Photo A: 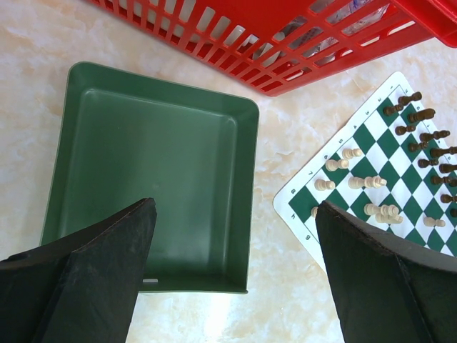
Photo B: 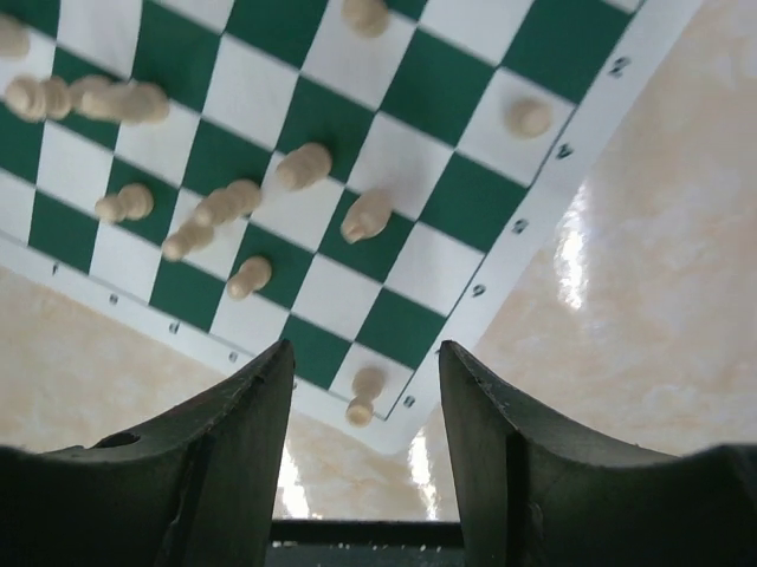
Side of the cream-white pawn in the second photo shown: left.
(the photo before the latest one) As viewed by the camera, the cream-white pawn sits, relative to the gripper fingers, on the right.
